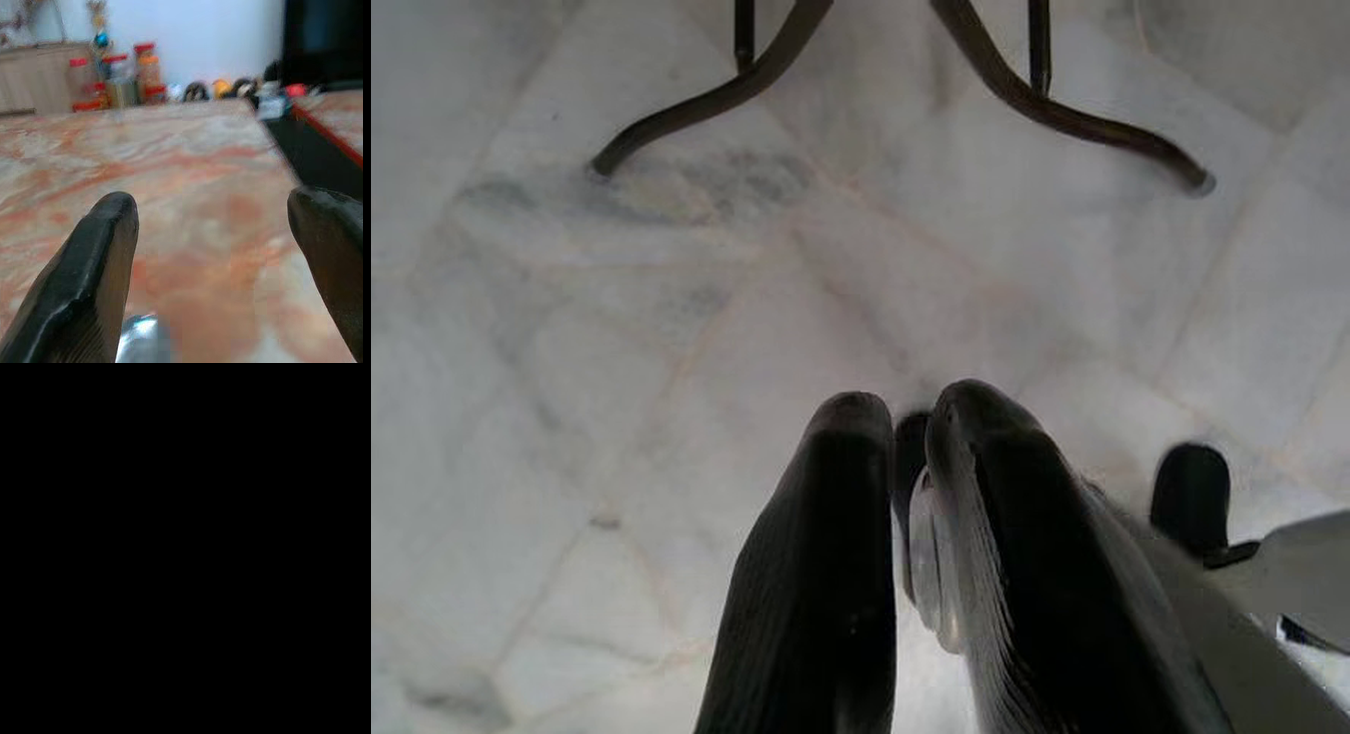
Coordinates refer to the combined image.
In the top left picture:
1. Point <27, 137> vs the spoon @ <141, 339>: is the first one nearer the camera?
no
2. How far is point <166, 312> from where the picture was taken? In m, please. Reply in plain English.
In camera coordinates, point <166, 312> has a depth of 0.201 m.
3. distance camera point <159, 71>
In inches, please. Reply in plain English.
The camera sees point <159, 71> at a depth of 49.2 in.
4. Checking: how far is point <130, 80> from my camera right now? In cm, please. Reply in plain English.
The camera sees point <130, 80> at a depth of 112.8 cm.
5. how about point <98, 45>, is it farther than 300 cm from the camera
no
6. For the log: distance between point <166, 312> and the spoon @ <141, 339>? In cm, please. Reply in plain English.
Straight-line distance, point <166, 312> to the spoon @ <141, 339>: 3.9 cm.
